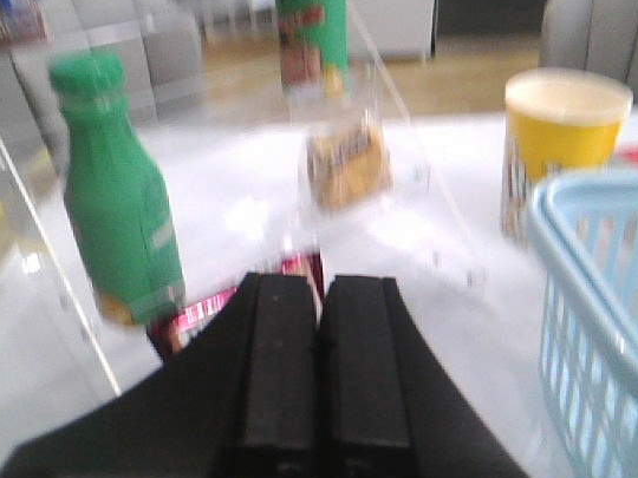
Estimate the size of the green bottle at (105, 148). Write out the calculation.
Actual size ≈ 19.0 cm
Edge pixels: (86, 51), (141, 323)
Apparent size = √((141 − 86)² + (323 − 51)²) = 278 px
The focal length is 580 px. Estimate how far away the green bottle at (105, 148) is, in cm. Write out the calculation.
Depth = focal length × actual size / apparent size = 580 × 19.0 / 278 = 39.6 cm
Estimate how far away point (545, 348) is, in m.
0.467
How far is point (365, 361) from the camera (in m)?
0.085
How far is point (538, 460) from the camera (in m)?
0.439
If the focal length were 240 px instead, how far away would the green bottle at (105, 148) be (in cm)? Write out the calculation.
Depth = focal length × actual size / apparent size = 240 × 19.0 / 278 = 16.4 cm
